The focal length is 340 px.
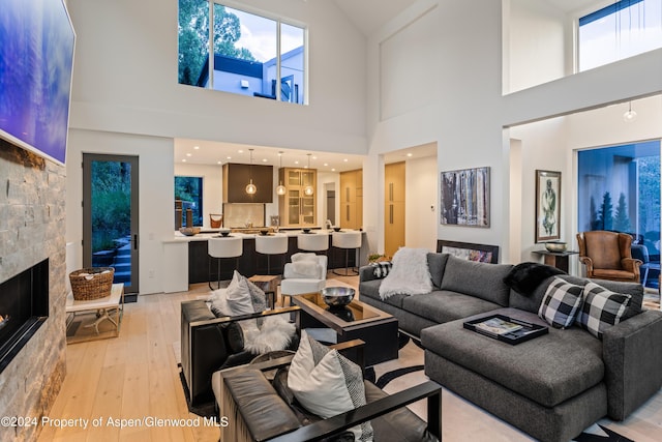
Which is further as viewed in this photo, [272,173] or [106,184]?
[272,173]

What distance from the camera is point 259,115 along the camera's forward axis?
656cm

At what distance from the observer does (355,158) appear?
8.12 meters

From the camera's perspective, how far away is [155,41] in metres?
5.65

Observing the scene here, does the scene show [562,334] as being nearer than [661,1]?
Yes

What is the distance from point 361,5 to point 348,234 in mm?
4703

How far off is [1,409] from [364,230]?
677 centimetres

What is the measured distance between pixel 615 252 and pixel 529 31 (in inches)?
149

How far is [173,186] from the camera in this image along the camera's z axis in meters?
5.85

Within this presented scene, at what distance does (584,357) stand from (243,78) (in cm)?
664

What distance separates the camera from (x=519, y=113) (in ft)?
15.4

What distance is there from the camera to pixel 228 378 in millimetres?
1662

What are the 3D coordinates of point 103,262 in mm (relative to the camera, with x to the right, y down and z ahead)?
(-3569, 650, 5375)

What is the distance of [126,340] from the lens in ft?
12.4

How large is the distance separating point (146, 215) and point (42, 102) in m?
3.91

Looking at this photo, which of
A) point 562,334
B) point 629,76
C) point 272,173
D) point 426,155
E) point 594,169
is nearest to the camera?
point 562,334

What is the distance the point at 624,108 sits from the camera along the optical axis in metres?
5.42

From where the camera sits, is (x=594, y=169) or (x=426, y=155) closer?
(x=594, y=169)

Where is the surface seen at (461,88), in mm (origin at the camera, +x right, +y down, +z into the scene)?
(2120, -2145, 5539)

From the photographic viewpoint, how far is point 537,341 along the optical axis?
2.50 m

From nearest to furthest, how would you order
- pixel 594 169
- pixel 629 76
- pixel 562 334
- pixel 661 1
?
pixel 562 334 < pixel 629 76 < pixel 661 1 < pixel 594 169

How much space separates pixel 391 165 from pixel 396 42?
2.95 metres

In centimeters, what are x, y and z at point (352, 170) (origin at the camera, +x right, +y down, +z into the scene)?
(63, -150, 1009)
